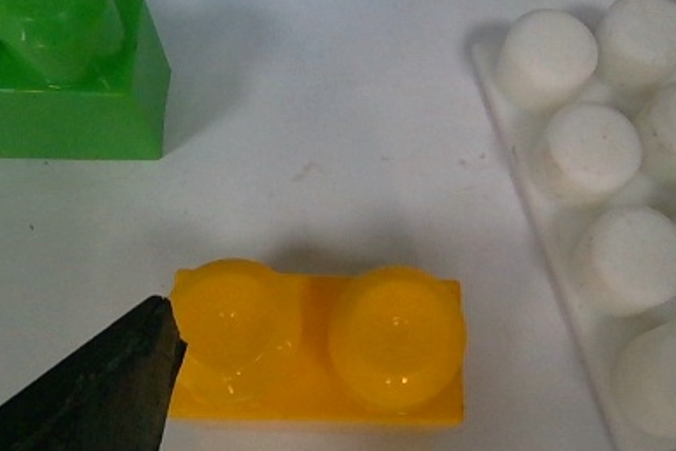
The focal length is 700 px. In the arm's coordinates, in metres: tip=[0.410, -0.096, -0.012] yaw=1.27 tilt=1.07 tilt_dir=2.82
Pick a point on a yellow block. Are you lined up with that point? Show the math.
Yellow block: at (316, 343)
Where the gripper would land if lowered vertically: (437, 380)
Offset right in the image ≈ -0.023 m
Offset up in the image ≈ 0.010 m
Image right, in the arm's axes = (cos(yaw), sin(yaw)) = (cos(1.27), sin(1.27)) = (0.296, 0.955)
Image up, in the arm's axes = (-sin(yaw), cos(yaw)) = (-0.955, 0.296)
Move = offset right × image right + offset up × image up = -0.023 × (0.296, 0.955) + 0.010 × (-0.955, 0.296) = (-0.016, -0.019) m
Target = tip + move = (0.410, -0.096) + (-0.016, -0.019) = (0.394, -0.115) m
Distance to move = √((-0.016)² + (-0.019)²) = 0.025 m
Lined up (within 0.02 m)? 0.025 ≥ 0.02, so no
